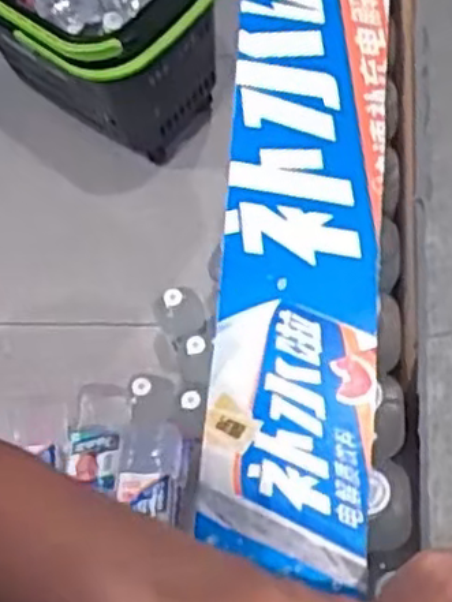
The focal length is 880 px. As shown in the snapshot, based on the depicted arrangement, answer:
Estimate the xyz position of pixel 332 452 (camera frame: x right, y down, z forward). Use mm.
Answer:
(68, 97, 549)

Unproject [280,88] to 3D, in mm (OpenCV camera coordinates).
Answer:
(41, -155, 659)

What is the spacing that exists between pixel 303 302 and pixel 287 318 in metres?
0.02

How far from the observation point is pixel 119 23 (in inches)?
54.50

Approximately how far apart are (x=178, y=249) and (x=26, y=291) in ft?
1.01

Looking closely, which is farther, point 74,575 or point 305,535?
point 305,535

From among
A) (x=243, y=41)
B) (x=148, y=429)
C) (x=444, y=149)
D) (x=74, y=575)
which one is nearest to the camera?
(x=74, y=575)

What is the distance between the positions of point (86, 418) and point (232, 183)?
76.8 cm

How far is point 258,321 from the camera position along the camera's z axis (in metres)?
0.59

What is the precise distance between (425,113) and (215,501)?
27.2 cm

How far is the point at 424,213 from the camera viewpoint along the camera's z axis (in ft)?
1.68

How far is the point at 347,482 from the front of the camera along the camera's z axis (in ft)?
1.77

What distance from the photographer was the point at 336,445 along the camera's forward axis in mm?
550

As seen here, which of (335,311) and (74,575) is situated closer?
(74,575)

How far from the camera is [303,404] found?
563 millimetres

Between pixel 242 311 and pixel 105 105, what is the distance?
110.3 centimetres

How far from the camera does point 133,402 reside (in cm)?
138.3

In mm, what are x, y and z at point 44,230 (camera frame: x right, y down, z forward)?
(-347, -133, 1758)

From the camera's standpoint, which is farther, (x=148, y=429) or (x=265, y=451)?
(x=148, y=429)

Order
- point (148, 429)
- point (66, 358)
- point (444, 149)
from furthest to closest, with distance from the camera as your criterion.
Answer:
point (66, 358) → point (148, 429) → point (444, 149)

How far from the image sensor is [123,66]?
1.38 m

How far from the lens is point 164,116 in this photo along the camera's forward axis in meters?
1.63

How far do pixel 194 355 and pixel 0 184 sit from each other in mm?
647
